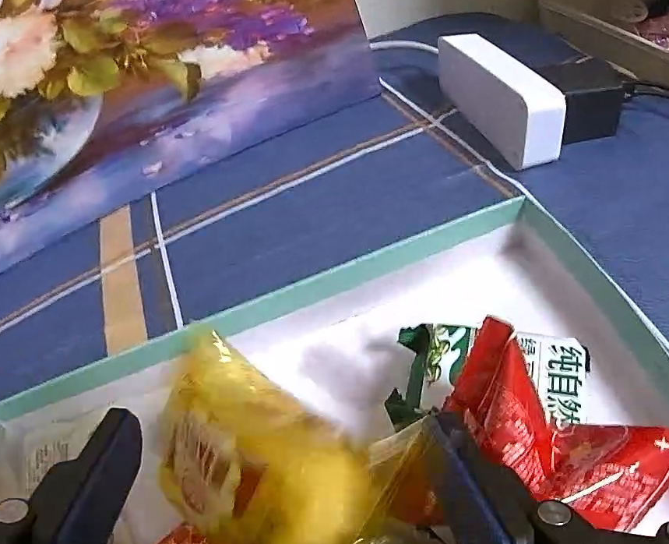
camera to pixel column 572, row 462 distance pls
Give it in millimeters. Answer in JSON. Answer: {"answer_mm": 112}
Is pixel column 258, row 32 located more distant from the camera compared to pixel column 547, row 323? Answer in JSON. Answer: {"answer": true}
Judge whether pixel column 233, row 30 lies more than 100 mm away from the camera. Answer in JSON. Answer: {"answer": true}
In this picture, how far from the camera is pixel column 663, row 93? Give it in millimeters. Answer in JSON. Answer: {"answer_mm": 284}
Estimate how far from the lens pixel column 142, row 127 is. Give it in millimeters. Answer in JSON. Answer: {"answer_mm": 310}
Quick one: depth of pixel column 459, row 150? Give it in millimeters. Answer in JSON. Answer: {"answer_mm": 295}
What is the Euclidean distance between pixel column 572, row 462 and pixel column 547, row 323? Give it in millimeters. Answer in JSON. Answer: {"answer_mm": 97}
